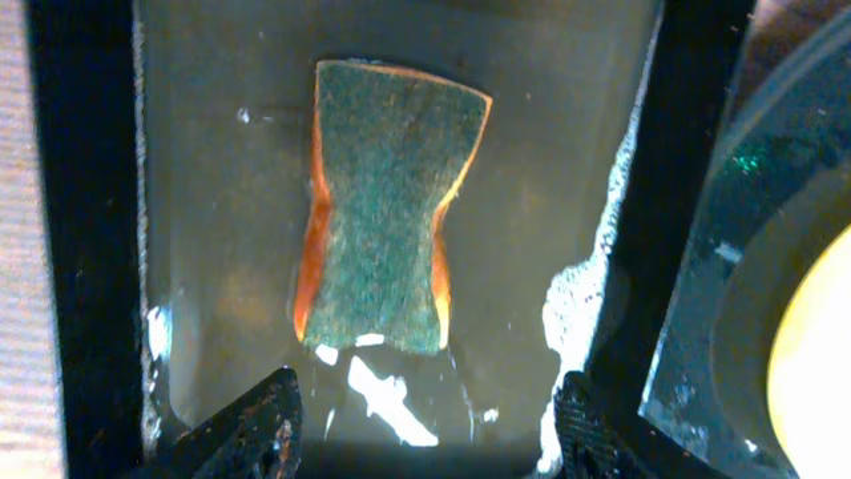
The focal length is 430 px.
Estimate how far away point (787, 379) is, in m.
0.205
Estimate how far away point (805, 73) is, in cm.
16.7
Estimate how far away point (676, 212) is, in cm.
14.8
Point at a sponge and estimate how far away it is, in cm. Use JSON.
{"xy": [379, 205], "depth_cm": 13.1}
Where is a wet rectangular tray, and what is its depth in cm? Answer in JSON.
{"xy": [80, 240], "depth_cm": 12.2}
